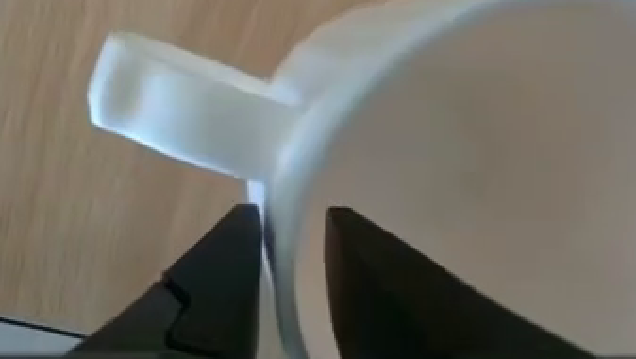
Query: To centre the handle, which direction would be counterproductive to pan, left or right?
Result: right
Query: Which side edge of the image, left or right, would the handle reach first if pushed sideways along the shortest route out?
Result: left
